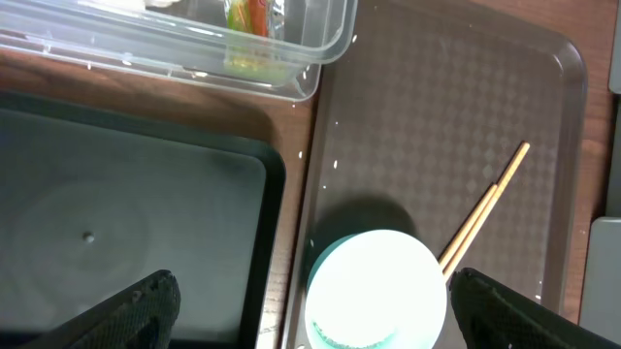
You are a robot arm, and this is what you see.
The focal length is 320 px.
What's the lateral misalignment of the matte black tray at (453, 82) relative to the jaws (mm)? Answer in JSON. Positive means right. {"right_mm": 142}
From where this photo was taken, how far away is the matte black tray at (453, 82) (mm)? Answer in JSON. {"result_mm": 317}
